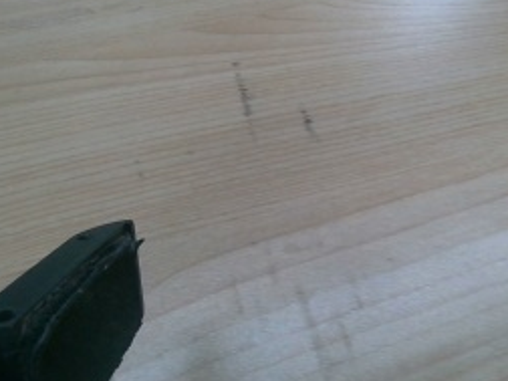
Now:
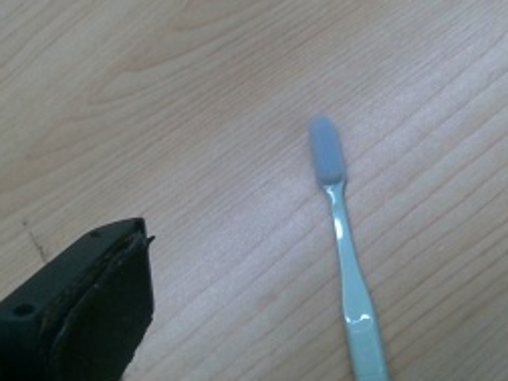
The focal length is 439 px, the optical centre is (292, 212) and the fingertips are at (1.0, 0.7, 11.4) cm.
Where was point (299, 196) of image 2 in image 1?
out of view
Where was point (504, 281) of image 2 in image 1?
out of view
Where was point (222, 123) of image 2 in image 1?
[485, 55]
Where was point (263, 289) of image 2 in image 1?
out of view
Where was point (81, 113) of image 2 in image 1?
[334, 2]
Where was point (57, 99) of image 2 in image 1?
out of view
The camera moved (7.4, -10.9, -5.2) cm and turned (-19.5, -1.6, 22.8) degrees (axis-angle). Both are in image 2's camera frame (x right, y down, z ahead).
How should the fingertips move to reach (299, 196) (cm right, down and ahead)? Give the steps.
Match in image 1: out of view, so can't triangulate
Depth ≈ 18.6 cm
Right of the camera = (x - centre x) · depth / focal length = (299 - 292) · 18.6 / 439 = 0.3 cm
Down from the camera = (y - centre y) · depth / focal length = (196 - 212) · 18.6 / 439 = -0.7 cm
From the fingertips = (right, down, depth) - fingertips = (0.3, -0.7, 18.6) - (1.0, 0.7, 11.4) = (-0.7, -1.4, 7.2) cm
Between the fingers? no
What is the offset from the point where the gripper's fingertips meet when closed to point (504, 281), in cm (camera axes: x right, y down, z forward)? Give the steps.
Match in image 1: out of view, so can't triangulate
Depth ≈ 16.9 cm
Right of the camera = (x - centre x) · depth / focal length = (504 - 292) · 16.9 / 439 = 8.2 cm
Down from the camera = (y - centre y) · depth / focal length = (281 - 212) · 16.9 / 439 = 2.7 cm
From the fingertips = (right, down, depth) - fingertips = (8.2, 2.7, 16.9) - (1.0, 0.7, 11.4) = (7.2, 2.0, 5.5) cm
Between the fingers? no
